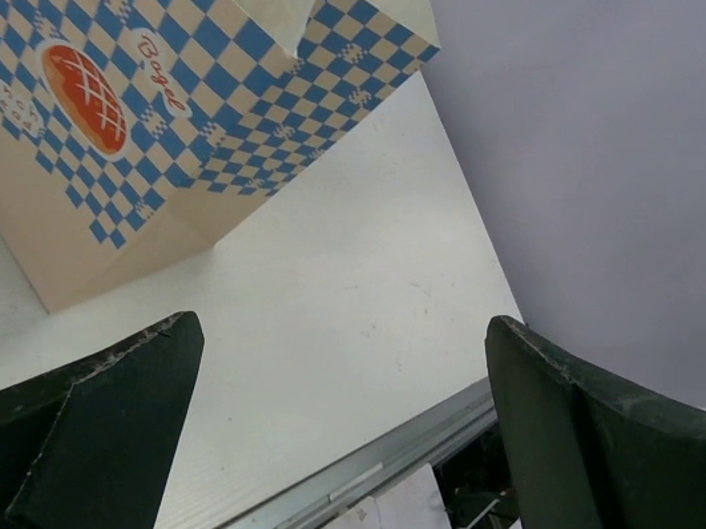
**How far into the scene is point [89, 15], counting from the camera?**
23.3 cm

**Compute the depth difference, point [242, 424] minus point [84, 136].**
15.6 cm

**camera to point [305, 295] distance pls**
52.0 cm

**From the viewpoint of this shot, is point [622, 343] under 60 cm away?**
no

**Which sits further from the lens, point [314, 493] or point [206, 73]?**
point [314, 493]

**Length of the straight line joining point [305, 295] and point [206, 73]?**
32.6 cm

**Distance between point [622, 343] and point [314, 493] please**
54.4 cm

